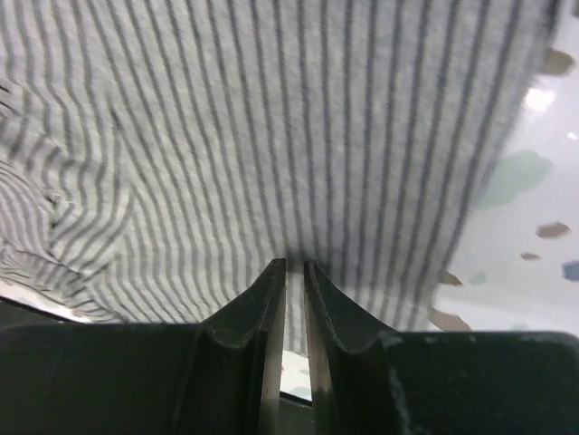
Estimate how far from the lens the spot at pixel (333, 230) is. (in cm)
13.6 cm
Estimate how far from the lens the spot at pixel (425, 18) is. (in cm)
8.6 cm
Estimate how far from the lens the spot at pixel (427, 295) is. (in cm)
14.7 cm
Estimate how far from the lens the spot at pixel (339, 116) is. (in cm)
10.6 cm
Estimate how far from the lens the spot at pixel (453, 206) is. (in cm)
11.7 cm
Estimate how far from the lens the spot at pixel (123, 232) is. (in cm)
16.8 cm
